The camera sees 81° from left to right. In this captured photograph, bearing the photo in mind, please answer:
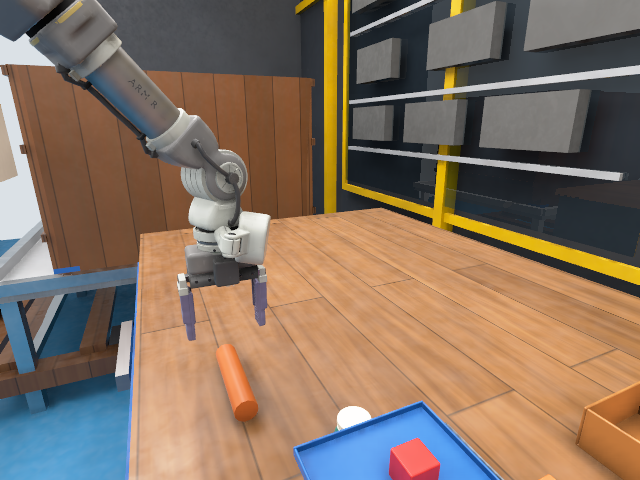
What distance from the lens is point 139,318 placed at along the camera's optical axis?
84.2cm

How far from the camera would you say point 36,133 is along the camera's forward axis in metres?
1.497

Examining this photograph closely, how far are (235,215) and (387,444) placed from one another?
33.6 centimetres

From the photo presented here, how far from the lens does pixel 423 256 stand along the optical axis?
4.012 feet

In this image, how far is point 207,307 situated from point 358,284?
395 millimetres

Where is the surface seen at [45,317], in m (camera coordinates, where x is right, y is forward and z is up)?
(-1.525, 2.072, -0.431)

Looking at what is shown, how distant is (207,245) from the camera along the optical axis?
0.508 m

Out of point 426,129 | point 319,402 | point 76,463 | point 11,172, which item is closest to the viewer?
point 319,402

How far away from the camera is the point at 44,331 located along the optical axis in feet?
6.334

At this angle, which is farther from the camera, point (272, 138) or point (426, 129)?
point (426, 129)

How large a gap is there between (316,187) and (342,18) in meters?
1.839

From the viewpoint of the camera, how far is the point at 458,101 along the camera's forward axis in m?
2.176

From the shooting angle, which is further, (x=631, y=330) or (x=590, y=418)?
(x=631, y=330)

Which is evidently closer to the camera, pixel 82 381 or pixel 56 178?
pixel 56 178

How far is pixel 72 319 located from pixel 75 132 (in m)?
1.586

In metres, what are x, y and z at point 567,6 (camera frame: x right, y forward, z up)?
(1.037, 1.562, 0.978)

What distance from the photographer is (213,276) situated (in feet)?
1.707

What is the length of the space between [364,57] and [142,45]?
244.1 centimetres

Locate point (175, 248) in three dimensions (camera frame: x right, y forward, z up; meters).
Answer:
(-0.511, 1.318, -0.030)

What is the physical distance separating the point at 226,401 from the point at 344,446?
238mm

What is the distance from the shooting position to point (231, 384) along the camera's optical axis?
57.8 centimetres

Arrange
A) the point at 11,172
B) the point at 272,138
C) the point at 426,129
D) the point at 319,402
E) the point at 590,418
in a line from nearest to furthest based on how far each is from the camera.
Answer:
the point at 590,418, the point at 319,402, the point at 11,172, the point at 272,138, the point at 426,129

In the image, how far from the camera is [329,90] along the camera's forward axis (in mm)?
3811
